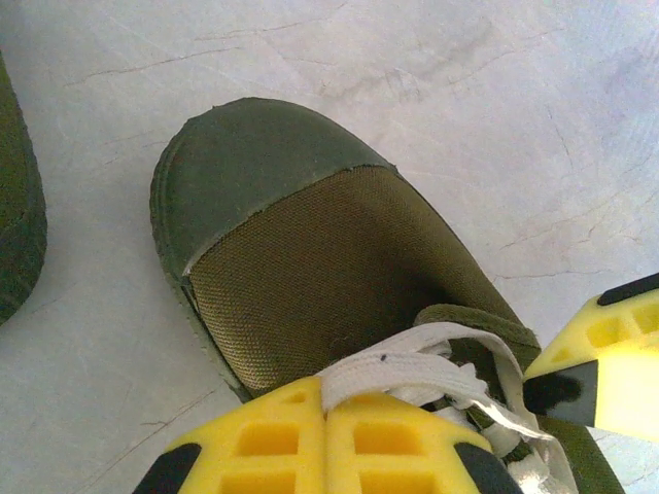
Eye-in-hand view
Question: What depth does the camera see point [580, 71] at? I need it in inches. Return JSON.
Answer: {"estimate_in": 11.8}

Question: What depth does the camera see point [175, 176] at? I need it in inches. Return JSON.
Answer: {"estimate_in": 4.6}

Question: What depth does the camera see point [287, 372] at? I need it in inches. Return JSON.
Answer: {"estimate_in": 4.4}

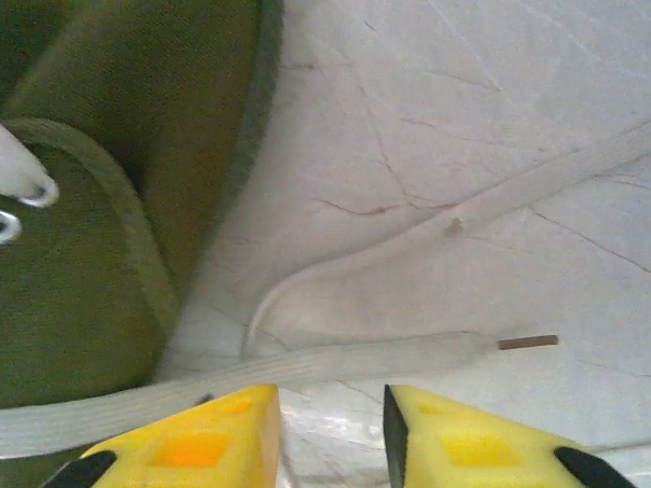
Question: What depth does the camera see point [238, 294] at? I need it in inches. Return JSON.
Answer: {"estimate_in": 5.9}

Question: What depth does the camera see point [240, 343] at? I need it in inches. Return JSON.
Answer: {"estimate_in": 5.9}

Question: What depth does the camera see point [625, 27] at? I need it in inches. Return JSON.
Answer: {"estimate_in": 5.1}

